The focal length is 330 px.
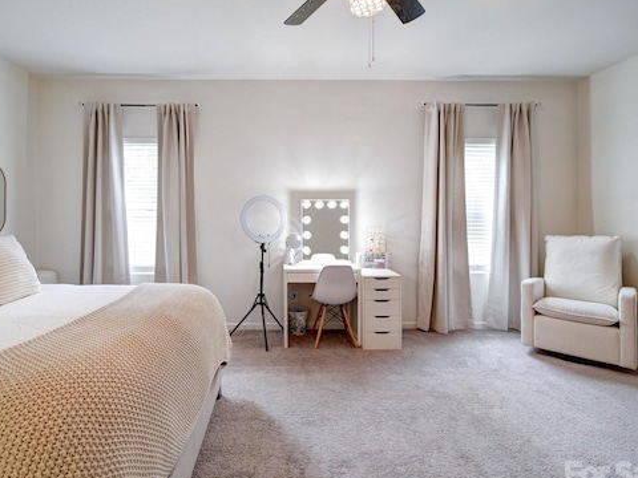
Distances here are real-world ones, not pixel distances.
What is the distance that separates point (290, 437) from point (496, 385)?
1.60 m

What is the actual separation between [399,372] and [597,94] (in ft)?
11.4

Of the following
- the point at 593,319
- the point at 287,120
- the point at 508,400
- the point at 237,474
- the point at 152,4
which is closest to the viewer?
the point at 237,474

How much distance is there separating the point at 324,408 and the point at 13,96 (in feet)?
12.8

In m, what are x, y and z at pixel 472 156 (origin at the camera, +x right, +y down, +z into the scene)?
(1.64, -0.94, 3.81)

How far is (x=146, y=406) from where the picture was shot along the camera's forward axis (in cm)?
94

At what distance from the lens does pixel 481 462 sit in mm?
1796

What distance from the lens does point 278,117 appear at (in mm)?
3458

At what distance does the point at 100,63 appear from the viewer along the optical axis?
2747 mm

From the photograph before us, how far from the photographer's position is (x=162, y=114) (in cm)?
317

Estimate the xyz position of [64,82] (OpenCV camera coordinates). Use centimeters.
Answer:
(-271, -166, 303)

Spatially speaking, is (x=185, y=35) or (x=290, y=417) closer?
(x=290, y=417)

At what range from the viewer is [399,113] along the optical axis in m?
3.66

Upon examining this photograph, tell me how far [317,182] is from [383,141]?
2.81 feet

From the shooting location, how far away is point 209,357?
159 cm

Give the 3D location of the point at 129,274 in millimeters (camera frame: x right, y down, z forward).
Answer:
(-2005, 363, 3206)

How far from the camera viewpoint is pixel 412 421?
2.09 m

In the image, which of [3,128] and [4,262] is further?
[3,128]

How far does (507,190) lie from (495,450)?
265cm

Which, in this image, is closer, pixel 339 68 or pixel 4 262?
pixel 4 262

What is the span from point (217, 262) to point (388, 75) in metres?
2.70

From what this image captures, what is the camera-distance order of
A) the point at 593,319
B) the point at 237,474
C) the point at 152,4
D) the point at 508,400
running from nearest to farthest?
the point at 237,474
the point at 152,4
the point at 508,400
the point at 593,319

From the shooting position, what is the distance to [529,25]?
2.64 metres
